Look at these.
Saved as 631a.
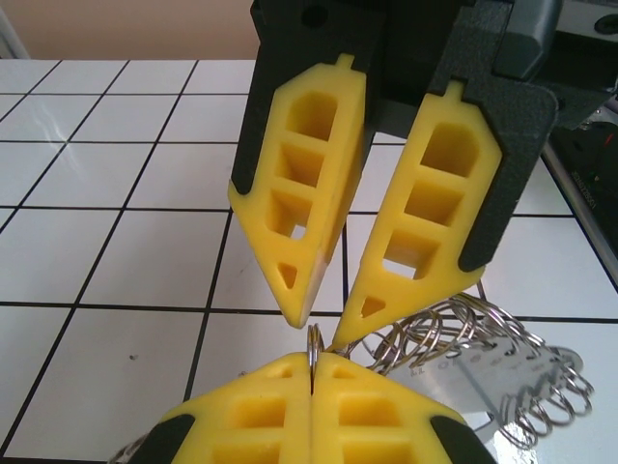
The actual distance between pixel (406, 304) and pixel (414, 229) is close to 0.7 in.
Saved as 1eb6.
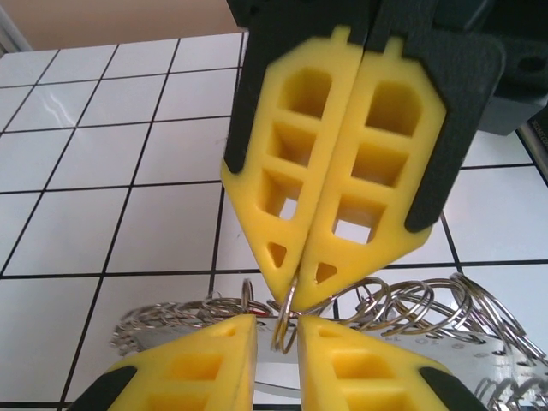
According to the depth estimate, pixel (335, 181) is 3.1 in from the camera.
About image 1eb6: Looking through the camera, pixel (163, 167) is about 14.4 in away.
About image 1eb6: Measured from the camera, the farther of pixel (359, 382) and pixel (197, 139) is pixel (197, 139).
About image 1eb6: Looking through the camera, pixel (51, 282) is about 11.8 in away.
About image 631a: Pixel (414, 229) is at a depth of 3.4 in.
